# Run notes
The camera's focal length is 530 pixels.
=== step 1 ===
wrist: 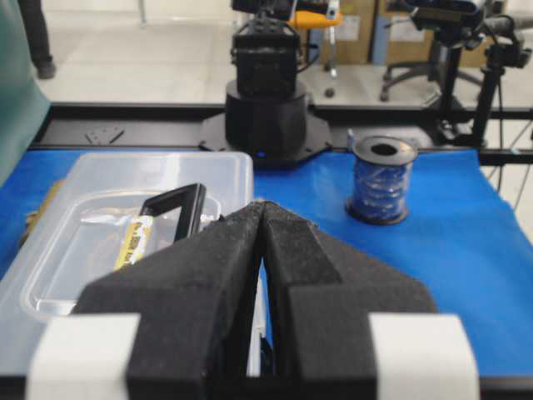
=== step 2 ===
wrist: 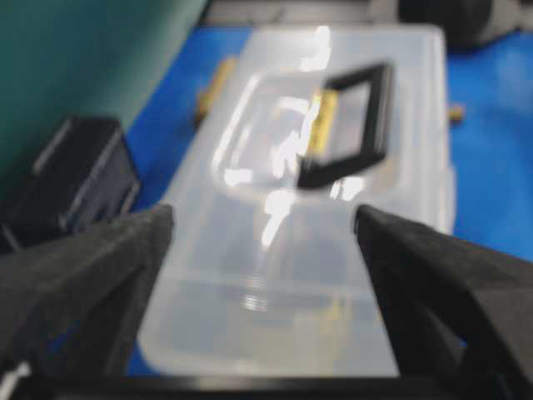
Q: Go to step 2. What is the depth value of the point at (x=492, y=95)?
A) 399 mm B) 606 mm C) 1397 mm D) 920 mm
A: B
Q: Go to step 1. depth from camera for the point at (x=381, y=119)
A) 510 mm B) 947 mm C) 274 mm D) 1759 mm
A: B
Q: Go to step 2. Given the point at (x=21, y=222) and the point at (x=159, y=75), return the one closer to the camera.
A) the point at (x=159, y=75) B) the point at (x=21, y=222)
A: B
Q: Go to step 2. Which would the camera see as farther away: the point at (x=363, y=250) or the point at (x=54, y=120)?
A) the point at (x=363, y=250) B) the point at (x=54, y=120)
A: B
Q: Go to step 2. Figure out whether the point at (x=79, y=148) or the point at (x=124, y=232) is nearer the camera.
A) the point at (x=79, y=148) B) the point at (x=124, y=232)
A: B
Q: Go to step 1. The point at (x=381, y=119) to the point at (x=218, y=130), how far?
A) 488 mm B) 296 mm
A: B
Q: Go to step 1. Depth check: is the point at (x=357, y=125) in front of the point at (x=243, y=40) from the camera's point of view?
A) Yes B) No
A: B
